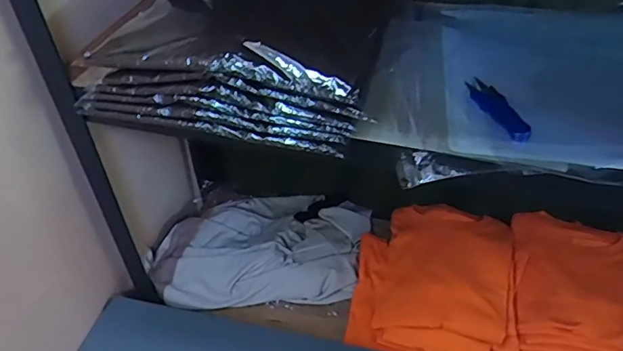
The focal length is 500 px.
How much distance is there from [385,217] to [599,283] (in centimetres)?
43.1

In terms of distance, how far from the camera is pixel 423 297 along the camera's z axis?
789 millimetres

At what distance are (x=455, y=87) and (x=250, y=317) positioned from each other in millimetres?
542

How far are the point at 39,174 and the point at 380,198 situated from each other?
0.655 meters

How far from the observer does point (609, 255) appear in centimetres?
80.3

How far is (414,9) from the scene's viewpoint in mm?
665

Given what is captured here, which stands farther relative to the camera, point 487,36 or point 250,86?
point 487,36

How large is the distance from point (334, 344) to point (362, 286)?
139 millimetres

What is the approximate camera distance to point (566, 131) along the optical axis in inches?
18.02

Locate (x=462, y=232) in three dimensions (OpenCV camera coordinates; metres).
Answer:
(0.262, 0.099, 0.864)

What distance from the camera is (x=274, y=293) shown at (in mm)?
868

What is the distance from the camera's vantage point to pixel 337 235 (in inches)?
37.78

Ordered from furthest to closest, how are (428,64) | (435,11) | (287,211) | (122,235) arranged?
(287,211) → (122,235) → (435,11) → (428,64)

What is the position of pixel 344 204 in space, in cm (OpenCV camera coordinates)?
(7.1, 6.4, 108.1)

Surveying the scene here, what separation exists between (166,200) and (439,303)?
60.6cm

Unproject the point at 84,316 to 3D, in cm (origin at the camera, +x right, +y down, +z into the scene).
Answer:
(-31.5, 19.6, 69.0)

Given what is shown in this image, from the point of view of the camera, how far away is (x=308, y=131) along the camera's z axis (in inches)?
18.09

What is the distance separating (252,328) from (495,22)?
56.6 centimetres

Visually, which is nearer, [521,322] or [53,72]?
[53,72]

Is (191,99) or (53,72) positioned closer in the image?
(191,99)

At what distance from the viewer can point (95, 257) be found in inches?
28.46

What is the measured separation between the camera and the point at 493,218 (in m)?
0.901

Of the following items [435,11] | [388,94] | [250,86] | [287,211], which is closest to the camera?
[250,86]
